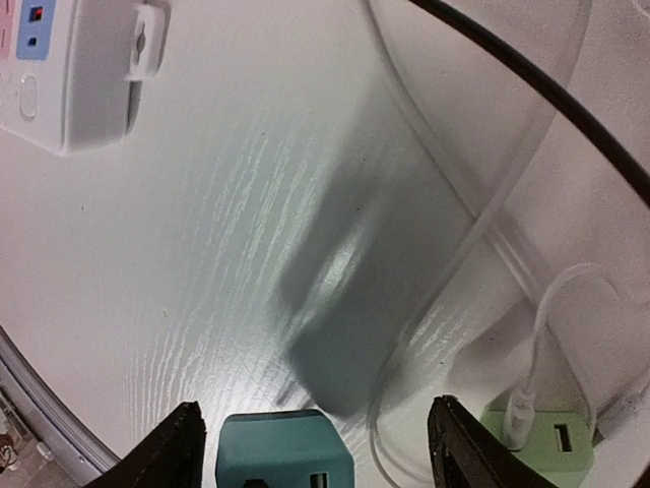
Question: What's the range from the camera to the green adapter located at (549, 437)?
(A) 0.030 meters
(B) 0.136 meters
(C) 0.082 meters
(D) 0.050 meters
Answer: (C) 0.082 meters

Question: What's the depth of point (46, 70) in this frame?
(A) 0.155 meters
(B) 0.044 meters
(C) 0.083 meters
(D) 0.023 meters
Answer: (C) 0.083 meters

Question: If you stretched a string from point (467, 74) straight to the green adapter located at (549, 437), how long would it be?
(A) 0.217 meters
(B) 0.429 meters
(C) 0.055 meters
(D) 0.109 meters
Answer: (D) 0.109 meters

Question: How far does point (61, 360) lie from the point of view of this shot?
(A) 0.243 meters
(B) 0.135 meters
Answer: (A) 0.243 meters

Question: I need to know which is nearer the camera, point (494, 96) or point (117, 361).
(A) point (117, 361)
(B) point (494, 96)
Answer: (B) point (494, 96)

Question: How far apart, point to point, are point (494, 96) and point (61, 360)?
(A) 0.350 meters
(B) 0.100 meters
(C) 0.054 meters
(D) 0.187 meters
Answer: (A) 0.350 meters

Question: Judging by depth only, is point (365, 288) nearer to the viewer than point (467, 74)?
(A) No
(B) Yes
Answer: (A) No

